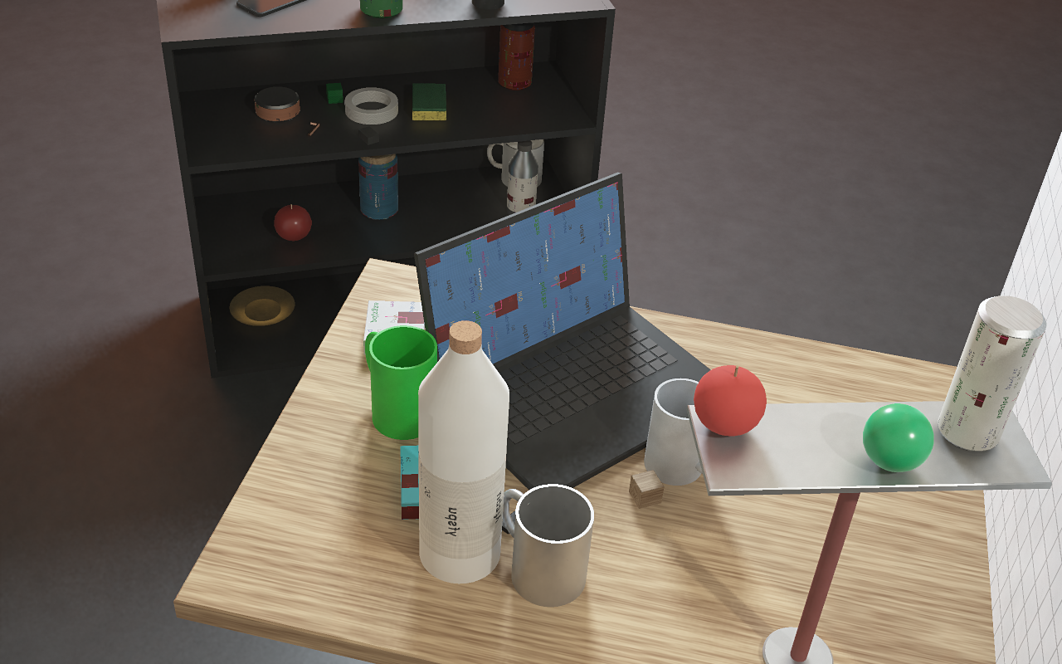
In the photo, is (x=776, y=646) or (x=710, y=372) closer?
(x=710, y=372)

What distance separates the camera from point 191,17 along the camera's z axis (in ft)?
7.115

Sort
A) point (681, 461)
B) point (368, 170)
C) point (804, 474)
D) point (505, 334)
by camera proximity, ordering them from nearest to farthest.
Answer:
1. point (804, 474)
2. point (681, 461)
3. point (505, 334)
4. point (368, 170)

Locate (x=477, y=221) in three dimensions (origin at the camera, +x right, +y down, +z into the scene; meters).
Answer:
(-0.113, -0.233, 2.605)

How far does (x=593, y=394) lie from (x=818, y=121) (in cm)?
224.7

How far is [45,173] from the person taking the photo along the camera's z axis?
312.5 centimetres

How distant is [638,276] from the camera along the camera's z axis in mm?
2925

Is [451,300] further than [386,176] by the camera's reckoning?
No

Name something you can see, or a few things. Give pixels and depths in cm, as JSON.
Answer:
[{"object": "mug", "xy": [673, 434], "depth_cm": 138.7}, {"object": "cube", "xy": [646, 489], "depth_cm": 139.1}]

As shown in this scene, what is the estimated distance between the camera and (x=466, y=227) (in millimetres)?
2587

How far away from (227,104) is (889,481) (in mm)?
1758

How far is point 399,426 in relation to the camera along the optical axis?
1456 millimetres

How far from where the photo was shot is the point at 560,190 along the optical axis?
8.899 feet

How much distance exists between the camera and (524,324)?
61.54 inches

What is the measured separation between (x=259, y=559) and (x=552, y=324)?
490 millimetres

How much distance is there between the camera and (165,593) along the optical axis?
2.149 metres

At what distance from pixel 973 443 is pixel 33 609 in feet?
5.445

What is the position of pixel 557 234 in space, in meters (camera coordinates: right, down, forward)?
(0.034, -0.122, 1.546)
